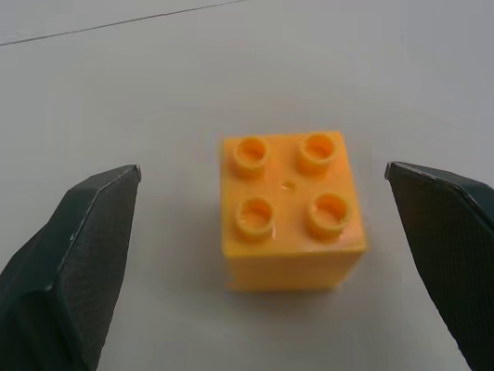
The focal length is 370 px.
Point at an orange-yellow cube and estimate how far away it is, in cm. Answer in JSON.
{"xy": [290, 210], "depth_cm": 8.4}
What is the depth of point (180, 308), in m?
0.093
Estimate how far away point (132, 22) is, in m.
0.175
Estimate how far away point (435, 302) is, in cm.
7.8
